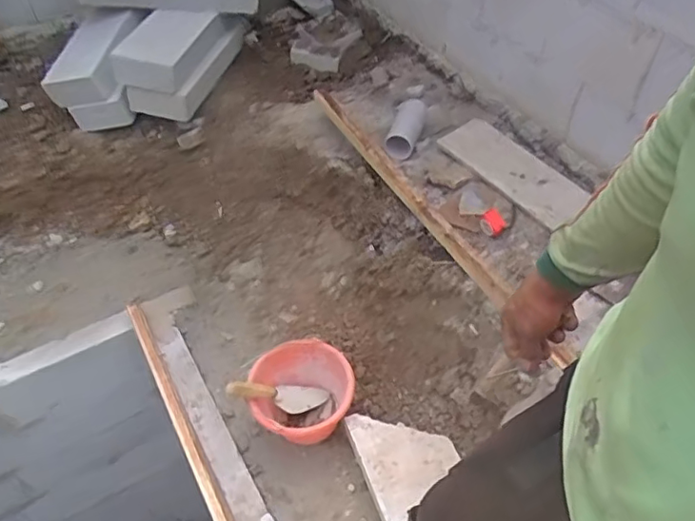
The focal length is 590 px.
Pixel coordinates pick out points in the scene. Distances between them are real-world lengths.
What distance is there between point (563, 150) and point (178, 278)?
1187 mm

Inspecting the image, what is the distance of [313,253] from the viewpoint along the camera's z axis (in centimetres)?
179.6

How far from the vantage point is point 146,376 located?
5.707 ft

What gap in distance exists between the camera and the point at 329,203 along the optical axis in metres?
1.829

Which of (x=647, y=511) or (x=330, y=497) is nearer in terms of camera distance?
(x=647, y=511)

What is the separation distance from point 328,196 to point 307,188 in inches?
3.99

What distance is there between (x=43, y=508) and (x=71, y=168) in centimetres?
109.3

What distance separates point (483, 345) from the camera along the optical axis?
1367 millimetres

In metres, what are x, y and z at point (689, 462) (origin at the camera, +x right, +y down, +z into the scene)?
(0.177, 0.105, 0.307)

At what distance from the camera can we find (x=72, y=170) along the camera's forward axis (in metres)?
1.873

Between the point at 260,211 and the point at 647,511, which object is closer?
the point at 647,511

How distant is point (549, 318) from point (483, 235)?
849 millimetres

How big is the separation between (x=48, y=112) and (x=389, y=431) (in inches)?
60.04

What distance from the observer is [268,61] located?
2.303 metres

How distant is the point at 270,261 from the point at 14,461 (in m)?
0.925

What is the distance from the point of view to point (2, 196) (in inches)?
70.45

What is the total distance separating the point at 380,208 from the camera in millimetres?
1689

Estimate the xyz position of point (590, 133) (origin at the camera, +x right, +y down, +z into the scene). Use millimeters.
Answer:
(612, -319, 1500)

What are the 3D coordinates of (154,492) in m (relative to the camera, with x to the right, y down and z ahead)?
(-0.716, 0.865, 2.168)

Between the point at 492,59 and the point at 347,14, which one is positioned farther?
the point at 347,14

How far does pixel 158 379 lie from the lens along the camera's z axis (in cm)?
144.3

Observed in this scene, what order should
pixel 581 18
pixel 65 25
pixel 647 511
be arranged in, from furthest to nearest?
pixel 65 25 → pixel 581 18 → pixel 647 511

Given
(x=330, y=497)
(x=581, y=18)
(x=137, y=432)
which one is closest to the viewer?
(x=330, y=497)
